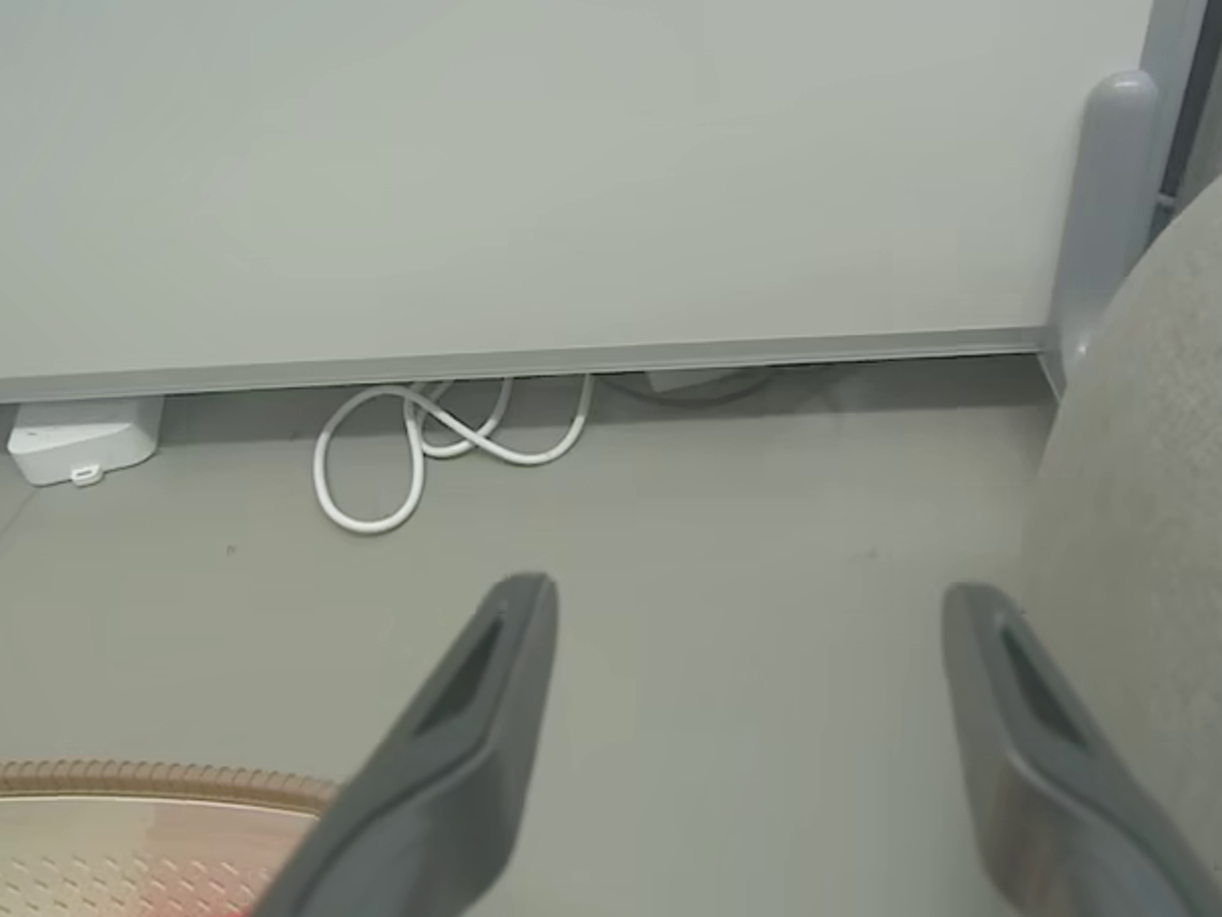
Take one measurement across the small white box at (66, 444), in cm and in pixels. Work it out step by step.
Real size ≈ 10.1 cm
Edge pixels: (7, 448), (157, 438)
Size in the image = √((157 - 7)² + (448 - 438)²) = 150 px
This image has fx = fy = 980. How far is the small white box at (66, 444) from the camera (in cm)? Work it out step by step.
Depth = focal length · real size / size in the image = 980 · 10.1 / 150 = 66.0 cm
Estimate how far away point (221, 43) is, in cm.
50.9
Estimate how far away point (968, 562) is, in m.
0.613
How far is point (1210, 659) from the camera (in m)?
0.216
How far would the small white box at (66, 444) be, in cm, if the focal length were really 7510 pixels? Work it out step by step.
Depth = focal length · real size / size in the image = 7510 · 10.1 / 150 = 505.7 cm
